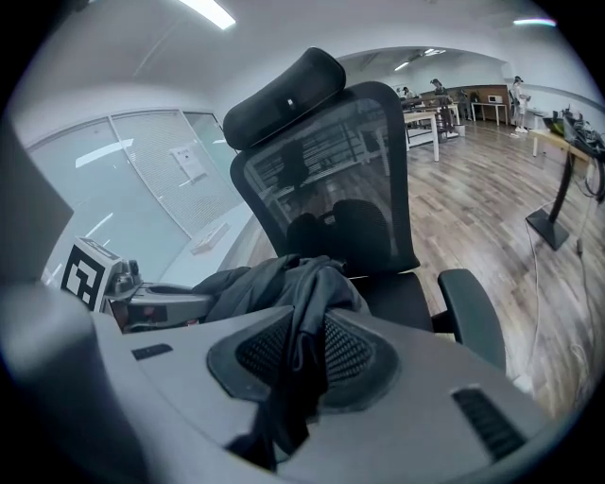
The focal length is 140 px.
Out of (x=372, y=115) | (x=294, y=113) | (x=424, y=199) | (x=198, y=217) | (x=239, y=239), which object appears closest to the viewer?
(x=372, y=115)

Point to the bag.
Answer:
(269,279)

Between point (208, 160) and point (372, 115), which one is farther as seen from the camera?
point (208, 160)

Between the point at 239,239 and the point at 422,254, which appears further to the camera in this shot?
the point at 422,254

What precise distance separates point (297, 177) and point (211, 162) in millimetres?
2130

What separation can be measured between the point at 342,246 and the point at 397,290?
0.235 metres

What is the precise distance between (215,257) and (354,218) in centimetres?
50.7

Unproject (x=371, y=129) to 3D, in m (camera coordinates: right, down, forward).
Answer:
(0.141, -0.239, 0.247)

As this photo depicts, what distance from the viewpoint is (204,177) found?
1.537 m

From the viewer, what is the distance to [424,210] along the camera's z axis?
107.6cm

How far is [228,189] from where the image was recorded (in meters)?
1.923

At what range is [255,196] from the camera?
43.4cm

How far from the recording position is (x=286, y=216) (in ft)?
1.430

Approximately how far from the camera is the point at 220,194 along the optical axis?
1.753m

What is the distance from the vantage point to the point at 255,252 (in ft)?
6.316

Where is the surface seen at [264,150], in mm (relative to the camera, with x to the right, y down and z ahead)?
(-116, -247, 352)

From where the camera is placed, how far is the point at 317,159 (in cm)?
32.4

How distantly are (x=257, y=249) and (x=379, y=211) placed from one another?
186.7 centimetres
